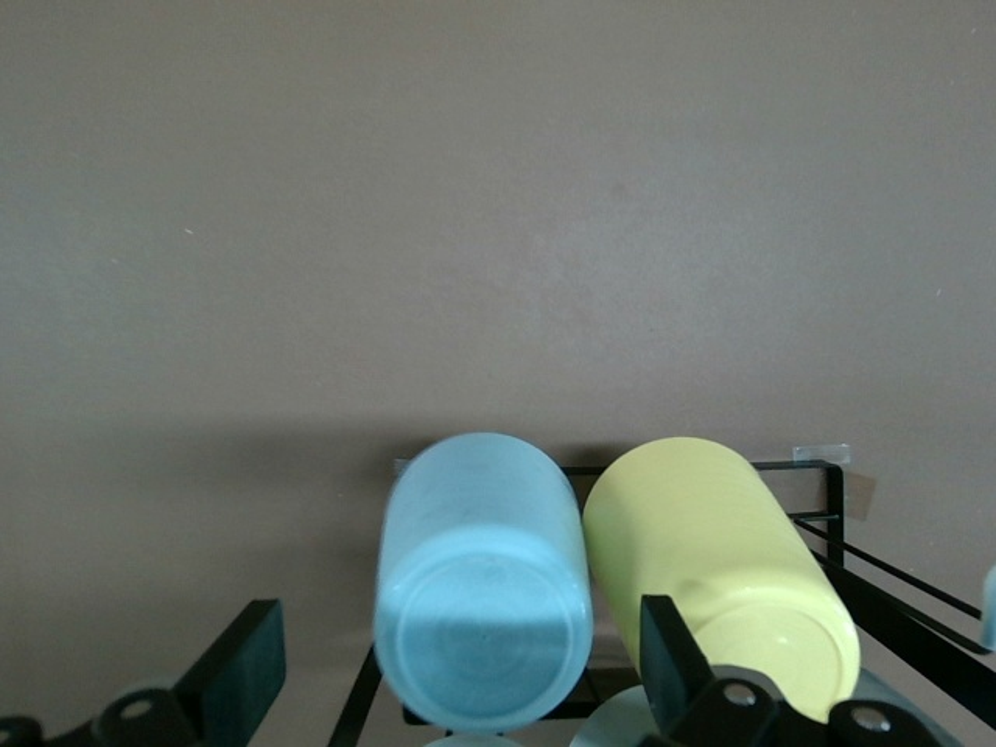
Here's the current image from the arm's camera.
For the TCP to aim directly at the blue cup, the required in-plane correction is 0.5 cm right and 0.8 cm up.
